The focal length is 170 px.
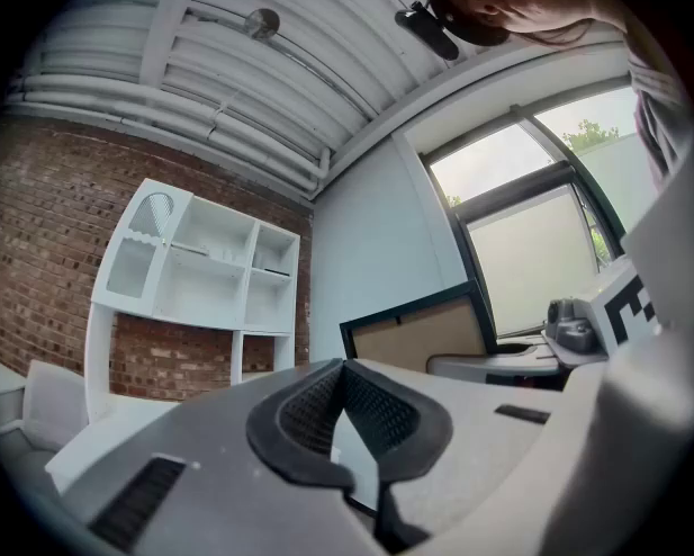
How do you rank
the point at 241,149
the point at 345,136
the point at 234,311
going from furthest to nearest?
the point at 345,136 → the point at 241,149 → the point at 234,311

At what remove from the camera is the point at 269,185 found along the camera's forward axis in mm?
1421

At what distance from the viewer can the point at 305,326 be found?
4.440 feet

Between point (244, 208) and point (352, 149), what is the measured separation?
42.26 inches

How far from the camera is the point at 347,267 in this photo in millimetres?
1227

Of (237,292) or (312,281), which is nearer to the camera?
(237,292)

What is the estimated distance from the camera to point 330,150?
1.49 m

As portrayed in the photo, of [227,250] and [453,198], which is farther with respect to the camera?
[453,198]

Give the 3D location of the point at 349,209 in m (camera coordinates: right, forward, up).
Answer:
(0.020, 1.368, 0.571)

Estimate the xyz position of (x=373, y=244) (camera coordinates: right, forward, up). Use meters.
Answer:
(0.177, 1.098, 0.218)

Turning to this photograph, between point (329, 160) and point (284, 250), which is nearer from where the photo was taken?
point (284, 250)

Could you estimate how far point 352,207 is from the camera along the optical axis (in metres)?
1.34

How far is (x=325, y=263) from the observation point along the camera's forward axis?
55.81 inches

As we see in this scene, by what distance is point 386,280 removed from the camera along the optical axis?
97.2 centimetres

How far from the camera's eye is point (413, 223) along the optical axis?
0.92 meters

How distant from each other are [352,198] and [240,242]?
0.95 m

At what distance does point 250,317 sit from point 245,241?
517 millimetres

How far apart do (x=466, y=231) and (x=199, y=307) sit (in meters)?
1.67

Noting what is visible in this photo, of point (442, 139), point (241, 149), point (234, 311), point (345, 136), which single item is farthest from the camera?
point (345, 136)

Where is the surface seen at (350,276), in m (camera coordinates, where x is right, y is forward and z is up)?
(0.023, 1.180, 0.012)

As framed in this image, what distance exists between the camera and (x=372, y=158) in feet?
4.31

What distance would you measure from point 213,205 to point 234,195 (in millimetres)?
517

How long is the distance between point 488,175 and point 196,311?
2.12 meters
